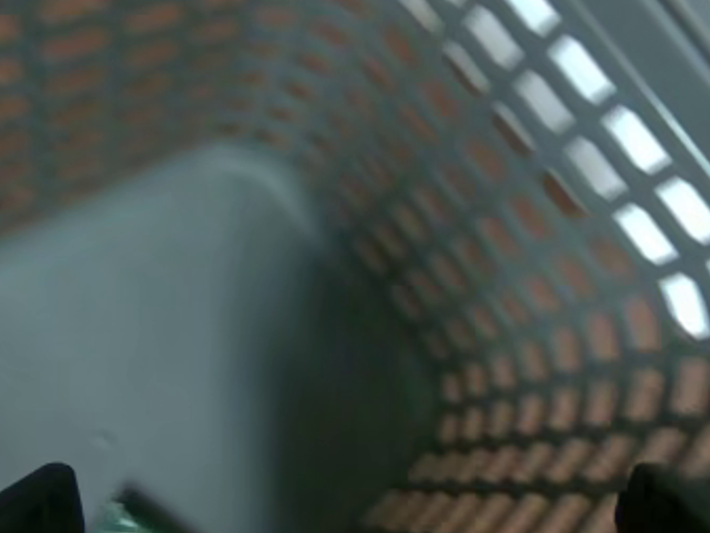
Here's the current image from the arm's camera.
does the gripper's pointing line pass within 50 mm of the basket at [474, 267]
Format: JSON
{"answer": false}

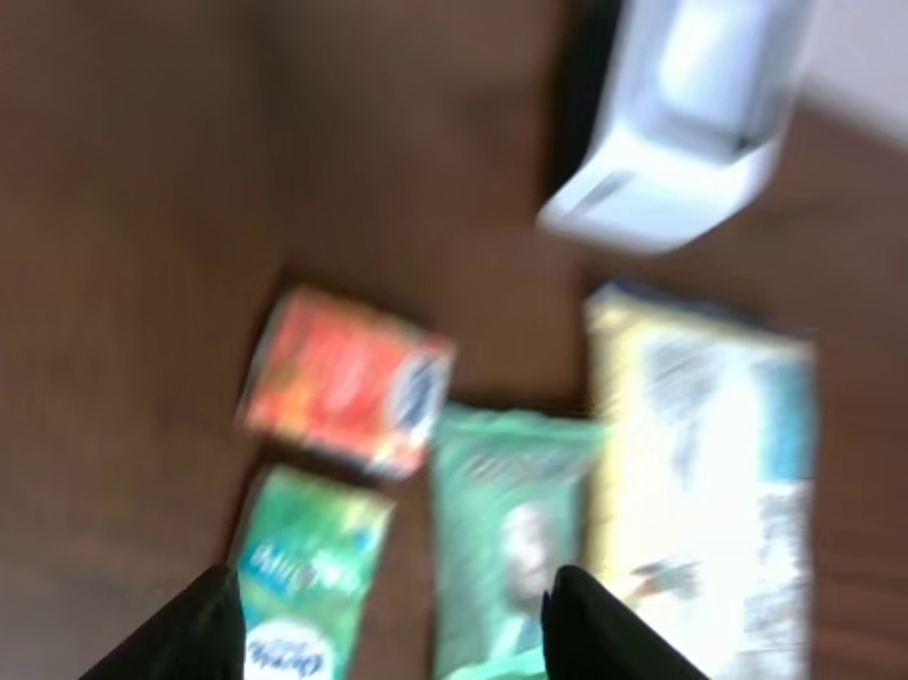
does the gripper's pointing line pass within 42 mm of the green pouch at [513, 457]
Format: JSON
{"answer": false}

